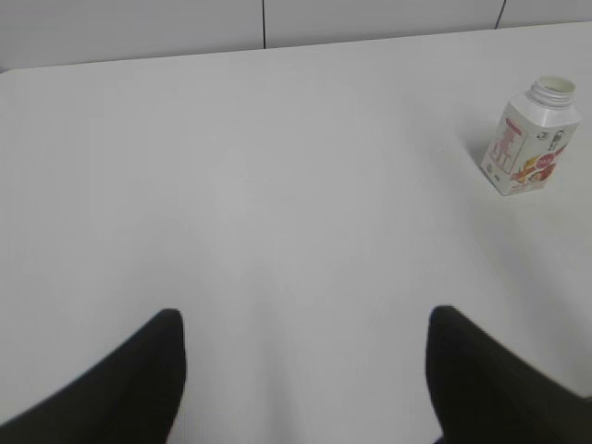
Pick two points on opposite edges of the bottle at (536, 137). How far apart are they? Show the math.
True size ≈ 6.3 cm
Edge pixels: (502, 119), (562, 152)
Apparent size = √((562 − 502)² + (152 − 119)²) = 68 px
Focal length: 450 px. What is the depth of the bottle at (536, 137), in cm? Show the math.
Distance = focal length × true size / apparent size = 450 × 6.3 / 68 = 41.7 cm
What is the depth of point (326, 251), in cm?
42.5
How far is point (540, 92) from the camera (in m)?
0.415
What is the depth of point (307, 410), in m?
0.330
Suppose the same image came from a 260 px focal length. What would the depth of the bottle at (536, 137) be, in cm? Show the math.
Distance = focal length × true size / apparent size = 260 × 6.3 / 68 = 24.1 cm
